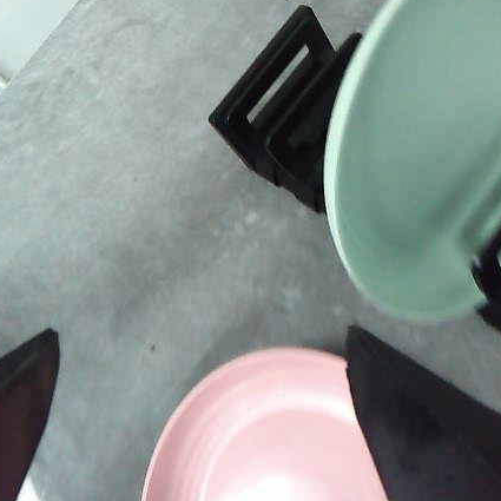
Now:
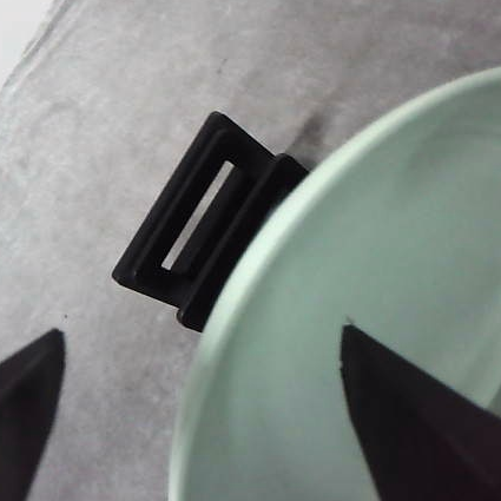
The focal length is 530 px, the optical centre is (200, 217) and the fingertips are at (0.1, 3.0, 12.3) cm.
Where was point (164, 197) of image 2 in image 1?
[253, 69]
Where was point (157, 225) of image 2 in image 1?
[247, 85]
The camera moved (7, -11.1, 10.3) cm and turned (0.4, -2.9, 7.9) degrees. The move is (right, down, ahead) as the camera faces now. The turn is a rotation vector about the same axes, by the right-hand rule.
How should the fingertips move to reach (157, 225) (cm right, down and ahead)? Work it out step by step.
Same point in image 1: (247, 85)
Lens distortion: small
Without the rotation = (247, 85) rotated by (-0.4, 2.9, -7.9) degrees = (256, 81)
Shift in y = 81 − 225 = -144 px
Pixels from centre = 81 − 217 = -136 px
Depth = (focal length × move down − pixels from centre × move ahead) / shift = (530 × (-11.1) − (-136) × 10.3) / (-144) = (-5883 − (-1400.8)) / (-144) = -4482.2 / (-144) = 31.1 cm
Right of the camera = (x − centre x) × depth / focal length = (157 − 200) × 31.1 / 530 = -2.5 cm
Down from the camera = (y − centre y) × depth / focal length = (225 − 217) × 31.1 / 530 = 0.5 cm
Offset = (right, down, depth) − fingertips = (-2.5, 0.5, 31.1) − (0.1, 3.0, 12.3) = (-2.6, -2.5, 18.8) cm
Would closing now pinch that exact spot? no
